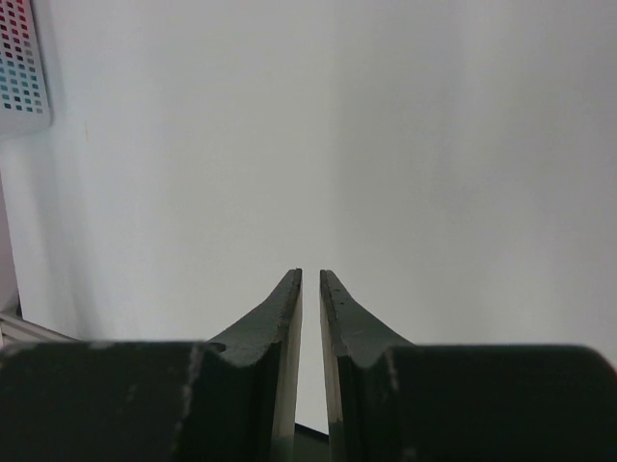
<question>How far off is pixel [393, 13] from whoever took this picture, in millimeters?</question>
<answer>roughly 283 mm</answer>
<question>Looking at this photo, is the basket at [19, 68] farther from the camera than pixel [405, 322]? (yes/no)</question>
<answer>yes</answer>
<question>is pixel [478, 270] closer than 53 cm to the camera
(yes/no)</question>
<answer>yes</answer>
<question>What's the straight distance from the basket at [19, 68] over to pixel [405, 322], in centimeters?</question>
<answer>roughly 56.4 cm</answer>
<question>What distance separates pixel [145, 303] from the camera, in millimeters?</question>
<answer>roughly 488 mm</answer>
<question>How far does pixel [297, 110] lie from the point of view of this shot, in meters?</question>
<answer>roughly 0.336 m</answer>
